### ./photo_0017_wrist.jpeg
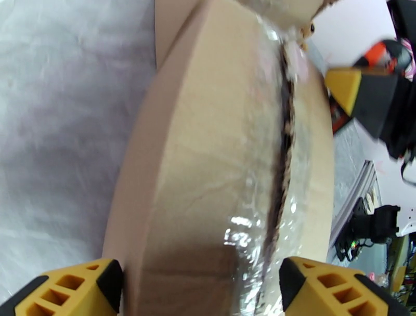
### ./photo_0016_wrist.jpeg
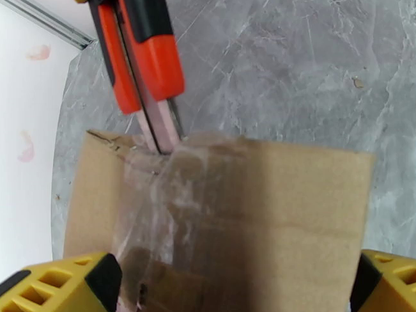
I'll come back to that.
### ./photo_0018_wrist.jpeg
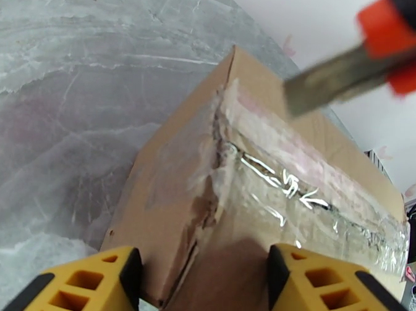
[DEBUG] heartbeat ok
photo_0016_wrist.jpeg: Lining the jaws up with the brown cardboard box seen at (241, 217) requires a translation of 0.0 inches to the left and 1.1 inches up.
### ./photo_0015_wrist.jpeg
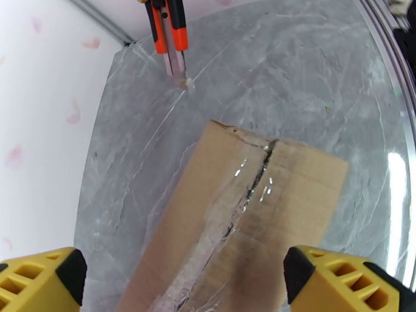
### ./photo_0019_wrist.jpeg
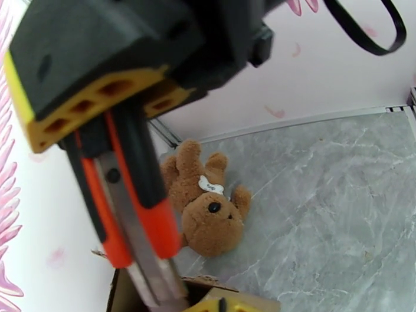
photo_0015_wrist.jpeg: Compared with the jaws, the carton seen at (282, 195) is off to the right.
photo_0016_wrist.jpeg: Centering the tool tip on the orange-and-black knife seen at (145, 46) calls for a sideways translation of 1.2 inches to the left.
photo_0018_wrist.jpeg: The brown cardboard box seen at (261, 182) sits 1.5 inches from the gripper's fingertips.
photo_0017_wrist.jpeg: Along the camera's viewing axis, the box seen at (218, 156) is 3.9 inches out.
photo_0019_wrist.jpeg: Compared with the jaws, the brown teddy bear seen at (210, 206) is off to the left.
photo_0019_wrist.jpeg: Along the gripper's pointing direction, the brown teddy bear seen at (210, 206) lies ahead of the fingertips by 11.5 inches.
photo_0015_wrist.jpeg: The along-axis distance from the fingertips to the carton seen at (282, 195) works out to 2.4 inches.
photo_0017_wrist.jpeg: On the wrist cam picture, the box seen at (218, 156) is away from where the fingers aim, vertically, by 1.6 inches up.
